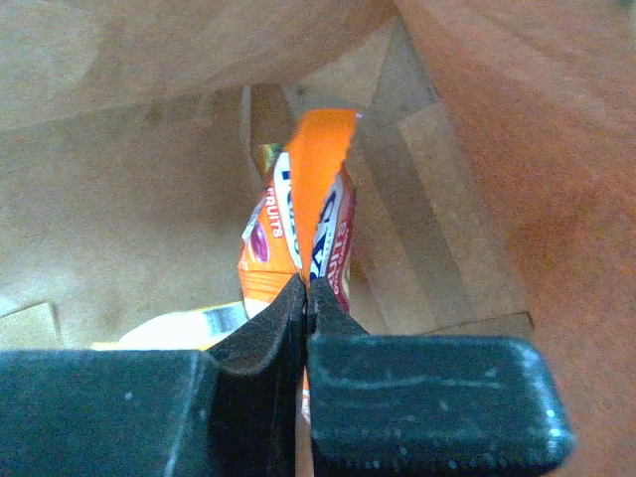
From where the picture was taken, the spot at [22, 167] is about 220 mm away.
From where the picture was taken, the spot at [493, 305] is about 304 mm away.
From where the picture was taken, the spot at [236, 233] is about 281 mm away.
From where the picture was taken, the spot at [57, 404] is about 35 mm away.
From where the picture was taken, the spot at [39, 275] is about 218 mm away.
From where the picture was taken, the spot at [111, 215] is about 241 mm away.
